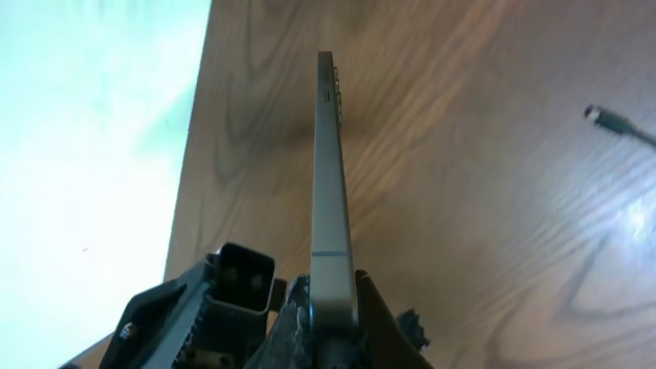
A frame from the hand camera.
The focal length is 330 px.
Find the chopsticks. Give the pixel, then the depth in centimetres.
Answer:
I can't find the chopsticks in this picture.
What's farther from the viewpoint: the phone @ (326, 154) or the surface at (215, 160)?
Answer:
The surface at (215, 160) is the farther one.
Camera distance of the surface at (573, 78)?
Answer:
The depth is 27.7 cm.
Could you estimate how far the surface at (23, 98) is from the camera?
Answer:
35.1 cm or so.
